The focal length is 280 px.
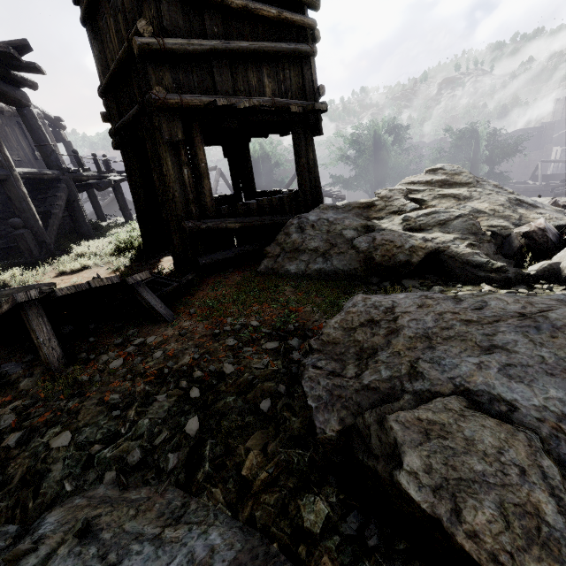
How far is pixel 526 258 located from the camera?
163 inches

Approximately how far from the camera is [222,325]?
11.4 ft

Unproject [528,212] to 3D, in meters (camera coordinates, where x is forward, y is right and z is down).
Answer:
(4.79, 4.16, -1.19)

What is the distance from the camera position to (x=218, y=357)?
2883 mm

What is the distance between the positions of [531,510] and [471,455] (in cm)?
21

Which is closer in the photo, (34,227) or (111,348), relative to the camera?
(111,348)

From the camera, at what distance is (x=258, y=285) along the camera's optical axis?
422 cm

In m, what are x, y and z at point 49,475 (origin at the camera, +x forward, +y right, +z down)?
(2.06, -1.70, 1.40)

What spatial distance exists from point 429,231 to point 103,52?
767 cm

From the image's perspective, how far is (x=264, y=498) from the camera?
1685 mm

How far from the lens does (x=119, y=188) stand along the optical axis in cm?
1403

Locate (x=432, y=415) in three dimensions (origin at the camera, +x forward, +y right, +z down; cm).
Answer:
(128, 68, 60)

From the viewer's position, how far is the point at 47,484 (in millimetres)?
2016

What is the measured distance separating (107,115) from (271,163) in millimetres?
38009

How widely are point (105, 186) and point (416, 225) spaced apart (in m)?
12.6

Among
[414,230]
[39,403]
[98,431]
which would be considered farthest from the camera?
[414,230]

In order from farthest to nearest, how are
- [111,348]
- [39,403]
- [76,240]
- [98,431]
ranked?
[76,240]
[111,348]
[39,403]
[98,431]

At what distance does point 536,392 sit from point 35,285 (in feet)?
20.2

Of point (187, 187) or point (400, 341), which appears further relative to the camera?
point (187, 187)

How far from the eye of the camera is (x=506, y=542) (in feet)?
2.92

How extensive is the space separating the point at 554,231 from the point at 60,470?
6178mm

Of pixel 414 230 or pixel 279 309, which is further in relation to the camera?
pixel 414 230

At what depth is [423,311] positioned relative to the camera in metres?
1.91
